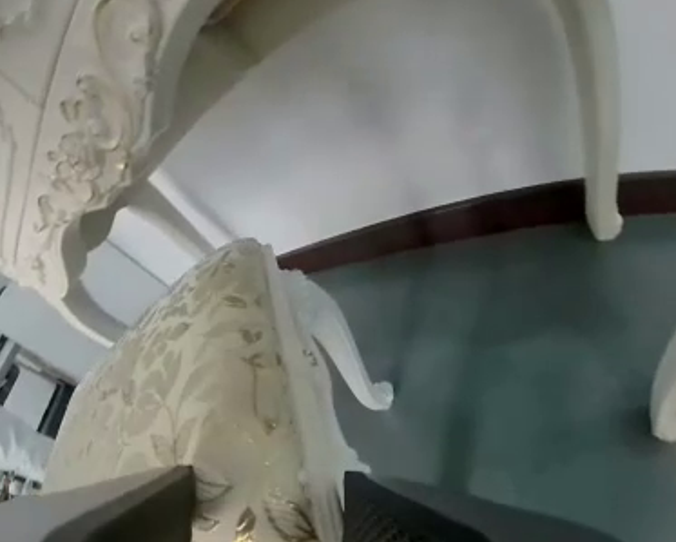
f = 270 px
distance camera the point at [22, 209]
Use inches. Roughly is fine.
8 inches
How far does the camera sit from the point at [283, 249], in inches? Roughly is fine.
36 inches
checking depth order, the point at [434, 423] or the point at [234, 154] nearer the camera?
the point at [434, 423]
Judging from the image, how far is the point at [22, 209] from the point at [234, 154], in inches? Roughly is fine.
20 inches
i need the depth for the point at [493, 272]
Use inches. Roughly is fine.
23 inches
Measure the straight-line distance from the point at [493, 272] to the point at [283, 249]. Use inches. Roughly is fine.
24 inches
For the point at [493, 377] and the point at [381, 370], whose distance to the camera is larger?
the point at [381, 370]
